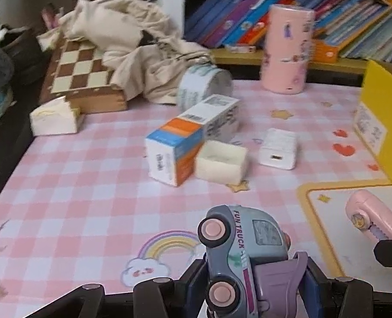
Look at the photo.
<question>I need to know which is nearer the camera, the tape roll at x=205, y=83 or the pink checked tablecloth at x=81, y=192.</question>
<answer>I'd say the pink checked tablecloth.</answer>
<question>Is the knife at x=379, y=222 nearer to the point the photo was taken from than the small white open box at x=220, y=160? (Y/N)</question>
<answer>Y</answer>
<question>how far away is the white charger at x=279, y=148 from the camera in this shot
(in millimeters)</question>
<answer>Roughly 386 mm.</answer>
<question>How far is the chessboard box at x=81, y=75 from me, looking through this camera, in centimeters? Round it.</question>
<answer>52 cm or so.</answer>
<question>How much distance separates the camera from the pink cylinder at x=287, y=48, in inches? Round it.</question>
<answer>Approximately 22 in.</answer>
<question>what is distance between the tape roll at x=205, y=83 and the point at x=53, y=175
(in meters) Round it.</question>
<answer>That's roughly 0.24 m.</answer>
